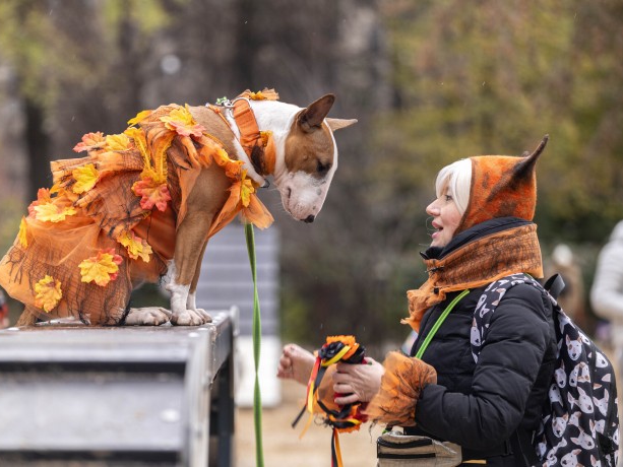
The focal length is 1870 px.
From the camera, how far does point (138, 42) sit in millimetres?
34241

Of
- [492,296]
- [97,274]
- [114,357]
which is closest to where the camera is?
[114,357]

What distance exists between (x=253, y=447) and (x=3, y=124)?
3016cm

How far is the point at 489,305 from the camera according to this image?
5064mm

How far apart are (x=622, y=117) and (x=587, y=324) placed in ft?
42.7

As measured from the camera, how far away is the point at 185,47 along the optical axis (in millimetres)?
34087

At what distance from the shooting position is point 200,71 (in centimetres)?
3349

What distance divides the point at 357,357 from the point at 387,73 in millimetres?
34793

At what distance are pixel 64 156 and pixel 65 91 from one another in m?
3.38

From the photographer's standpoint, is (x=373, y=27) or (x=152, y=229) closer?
(x=152, y=229)

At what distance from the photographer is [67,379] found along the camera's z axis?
394cm

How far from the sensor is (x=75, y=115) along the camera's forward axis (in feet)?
112

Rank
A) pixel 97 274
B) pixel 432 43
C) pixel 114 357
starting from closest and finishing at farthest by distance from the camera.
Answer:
pixel 114 357, pixel 97 274, pixel 432 43

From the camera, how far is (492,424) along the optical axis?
4783 millimetres

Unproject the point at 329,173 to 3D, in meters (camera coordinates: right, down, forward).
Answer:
(0.07, -0.24, 7.27)

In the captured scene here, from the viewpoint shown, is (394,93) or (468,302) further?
(394,93)

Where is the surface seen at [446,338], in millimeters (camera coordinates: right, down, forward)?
(385, 300, 5325)

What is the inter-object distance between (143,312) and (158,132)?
642 millimetres

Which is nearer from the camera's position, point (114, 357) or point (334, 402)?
point (114, 357)

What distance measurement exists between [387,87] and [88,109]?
28.9 ft

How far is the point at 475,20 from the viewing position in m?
23.4

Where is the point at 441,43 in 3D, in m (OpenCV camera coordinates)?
(1.97, -2.89, 28.33)

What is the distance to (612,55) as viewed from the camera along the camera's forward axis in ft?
70.1
